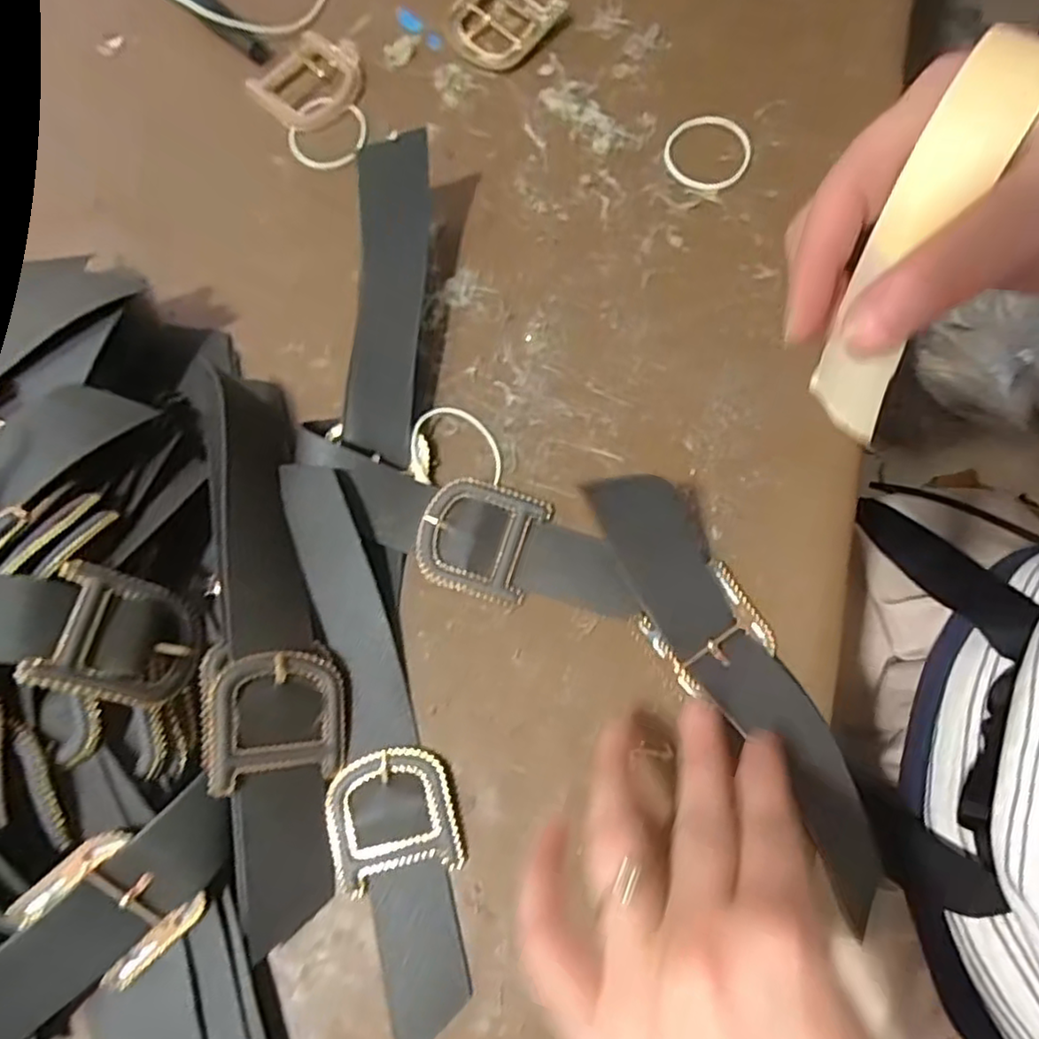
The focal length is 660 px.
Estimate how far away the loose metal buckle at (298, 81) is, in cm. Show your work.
Endpoints: (271, 116), (355, 46)
Physical size ~ 5.4 cm
Size in the image = sqrt((355 - 271)**2 + (116 - 46)**2) = 109 px
Depth = focal length * physical size / size in the image = 660 * 5.4 / 109 = 32.7 cm
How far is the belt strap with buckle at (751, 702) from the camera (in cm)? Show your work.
Endpoints: (617, 477), (872, 909)
Physical size ~ 20.5 cm
Size in the image = sqrt((872 - 617)**2 + (909 - 477)**2) = 502 px
Depth = focal length * physical size / size in the image = 660 * 20.5 / 502 = 27.0 cm
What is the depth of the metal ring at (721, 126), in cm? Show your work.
Endpoints: (661, 155), (752, 155)
Physical size ~ 4.4 cm
Size in the image = 752 - 661 = 91 px
Depth = focal length * physical size / size in the image = 660 * 4.4 / 91 = 31.9 cm
